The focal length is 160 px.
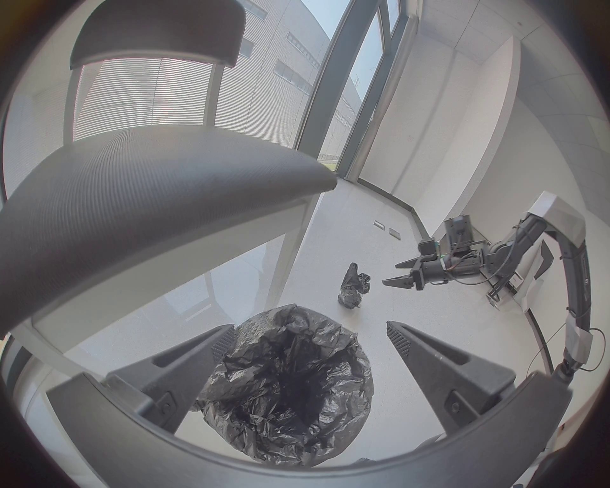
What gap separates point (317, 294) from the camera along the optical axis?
62.6 cm

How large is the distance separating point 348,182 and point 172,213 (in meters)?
2.57

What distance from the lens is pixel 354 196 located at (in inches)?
73.13

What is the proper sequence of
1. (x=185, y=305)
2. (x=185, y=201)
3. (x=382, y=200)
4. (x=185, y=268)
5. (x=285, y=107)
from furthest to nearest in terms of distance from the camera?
(x=382, y=200) → (x=285, y=107) → (x=185, y=305) → (x=185, y=268) → (x=185, y=201)

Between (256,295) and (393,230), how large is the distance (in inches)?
54.19

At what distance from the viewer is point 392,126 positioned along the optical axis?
6.462 ft

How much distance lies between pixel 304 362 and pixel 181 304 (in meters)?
0.41

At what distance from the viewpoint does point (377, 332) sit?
563 millimetres

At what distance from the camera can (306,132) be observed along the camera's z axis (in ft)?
3.30

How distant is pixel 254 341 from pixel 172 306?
1.237 feet

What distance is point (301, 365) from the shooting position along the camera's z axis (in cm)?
23.0

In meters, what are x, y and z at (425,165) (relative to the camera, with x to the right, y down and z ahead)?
(1.882, -1.222, 2.039)

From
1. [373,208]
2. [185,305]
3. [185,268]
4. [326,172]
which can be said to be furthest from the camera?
[373,208]

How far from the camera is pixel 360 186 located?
2467 mm

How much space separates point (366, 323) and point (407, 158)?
8.627 feet

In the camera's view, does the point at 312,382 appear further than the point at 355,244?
No

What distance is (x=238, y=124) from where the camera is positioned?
1.963 feet

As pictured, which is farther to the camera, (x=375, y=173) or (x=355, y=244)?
(x=375, y=173)

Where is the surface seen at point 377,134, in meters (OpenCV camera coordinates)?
(1.131, -1.695, 2.115)

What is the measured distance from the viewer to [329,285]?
68.1 centimetres

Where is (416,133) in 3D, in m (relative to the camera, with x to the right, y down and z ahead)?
(1.692, -1.669, 1.875)

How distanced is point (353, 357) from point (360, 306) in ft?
1.49

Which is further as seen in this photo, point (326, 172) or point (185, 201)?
point (326, 172)
